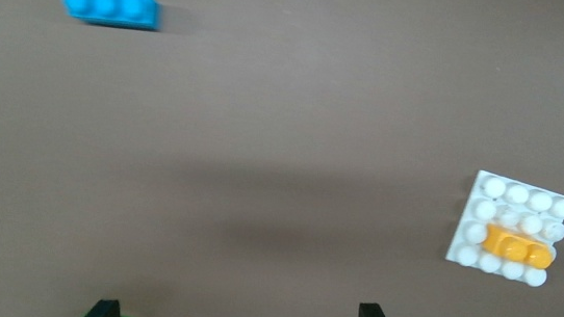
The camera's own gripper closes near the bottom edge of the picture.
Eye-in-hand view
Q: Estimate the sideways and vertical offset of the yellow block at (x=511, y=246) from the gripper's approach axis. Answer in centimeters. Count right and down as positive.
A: [30.7, 7.4]
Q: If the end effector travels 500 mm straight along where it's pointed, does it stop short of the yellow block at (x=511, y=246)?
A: no
